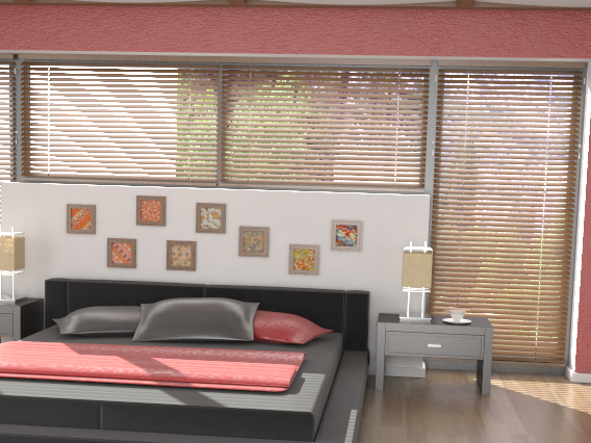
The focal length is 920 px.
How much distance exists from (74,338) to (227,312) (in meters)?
0.91

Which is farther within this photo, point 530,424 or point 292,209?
point 292,209

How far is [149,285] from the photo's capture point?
6043 millimetres

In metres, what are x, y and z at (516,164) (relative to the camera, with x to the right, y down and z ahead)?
(1.50, -0.38, 6.27)

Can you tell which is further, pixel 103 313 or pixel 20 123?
pixel 20 123

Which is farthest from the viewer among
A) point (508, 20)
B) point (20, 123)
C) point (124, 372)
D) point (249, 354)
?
point (20, 123)

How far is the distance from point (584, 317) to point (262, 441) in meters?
3.03

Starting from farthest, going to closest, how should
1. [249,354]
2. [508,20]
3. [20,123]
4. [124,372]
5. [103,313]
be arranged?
[20,123], [508,20], [103,313], [249,354], [124,372]

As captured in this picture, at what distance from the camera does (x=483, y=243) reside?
6261 millimetres

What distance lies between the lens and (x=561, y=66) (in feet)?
20.1

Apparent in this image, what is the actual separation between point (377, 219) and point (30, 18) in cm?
271

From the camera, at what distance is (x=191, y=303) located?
18.1ft

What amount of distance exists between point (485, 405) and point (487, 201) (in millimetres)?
1561

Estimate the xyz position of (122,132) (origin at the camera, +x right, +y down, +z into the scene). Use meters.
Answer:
(-1.21, -0.62, 6.49)

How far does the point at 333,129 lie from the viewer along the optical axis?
6394 millimetres

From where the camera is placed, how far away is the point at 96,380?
4.23 m

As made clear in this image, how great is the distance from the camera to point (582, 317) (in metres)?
6.03

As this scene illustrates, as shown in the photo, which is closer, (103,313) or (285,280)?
(103,313)

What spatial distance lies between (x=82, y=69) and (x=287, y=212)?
1794 millimetres

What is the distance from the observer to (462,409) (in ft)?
17.1

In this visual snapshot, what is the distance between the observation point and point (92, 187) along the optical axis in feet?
20.5

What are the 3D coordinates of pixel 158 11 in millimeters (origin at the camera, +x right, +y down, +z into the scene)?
(-912, -1393, 6251)

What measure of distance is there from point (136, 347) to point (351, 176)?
84.3 inches
